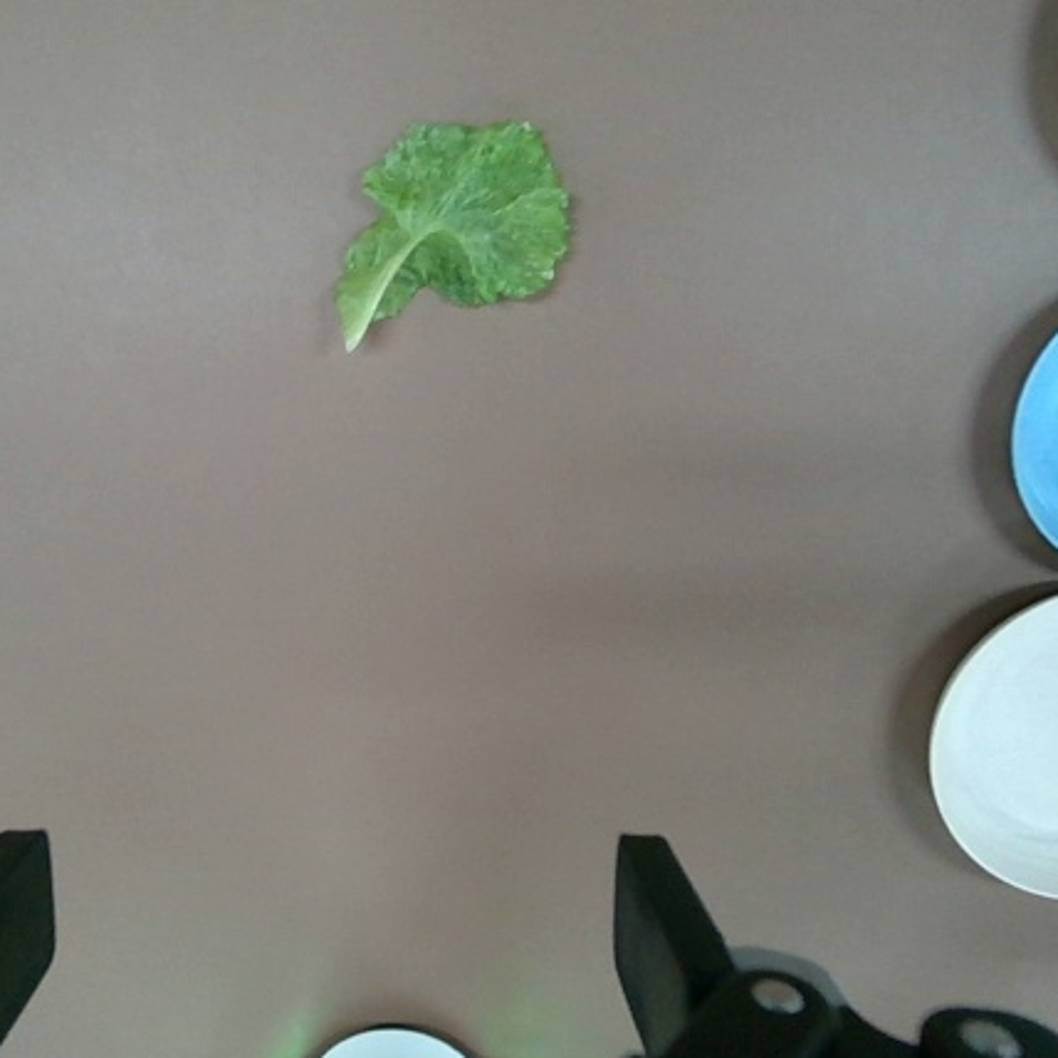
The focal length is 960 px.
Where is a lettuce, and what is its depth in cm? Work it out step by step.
Location: (475, 231)
Endpoints: (350, 248), (560, 185)
Span in the image = sqrt((560 - 350)^2 + (248 - 185)^2) = 219 px
Real span: about 13.7 cm
Distance = focal length * real span / span in the image = 960 * 13.7 / 219 = 60.1 cm
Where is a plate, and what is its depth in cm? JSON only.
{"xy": [1054, 745], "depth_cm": 64.4}
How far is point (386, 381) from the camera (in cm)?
63.2
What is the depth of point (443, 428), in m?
0.64
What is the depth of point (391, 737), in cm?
68.2
